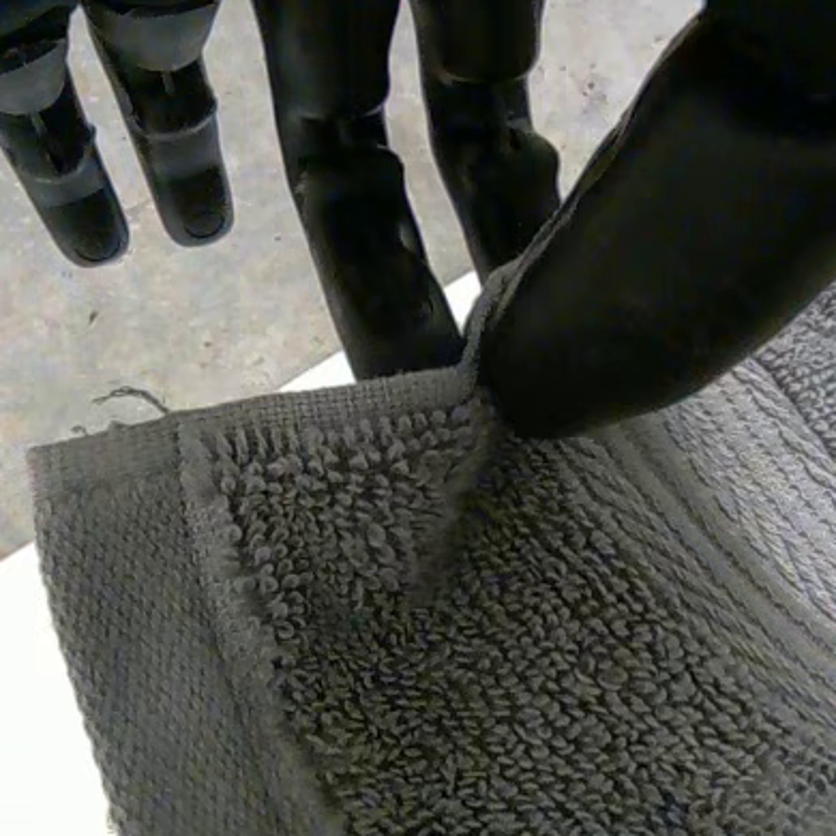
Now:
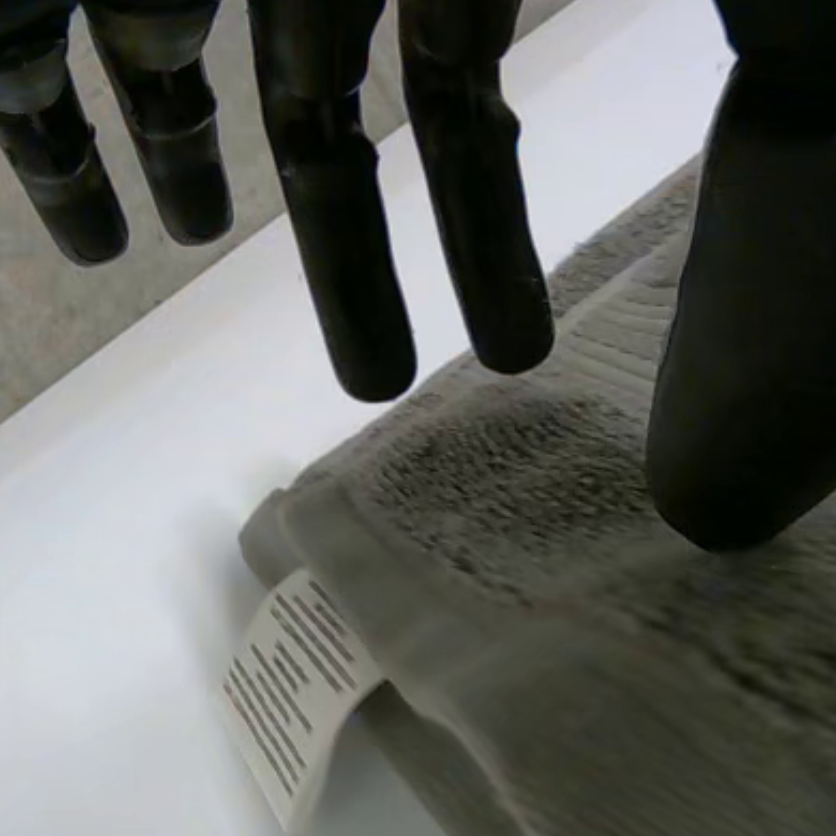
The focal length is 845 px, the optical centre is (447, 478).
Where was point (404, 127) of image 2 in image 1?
hidden
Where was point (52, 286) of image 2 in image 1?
[45, 441]
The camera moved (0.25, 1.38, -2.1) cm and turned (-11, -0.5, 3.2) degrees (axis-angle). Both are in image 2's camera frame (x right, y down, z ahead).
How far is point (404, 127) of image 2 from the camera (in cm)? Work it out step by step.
Same point in image 1: hidden, so can't triangulate
Depth ≈ 59.5 cm
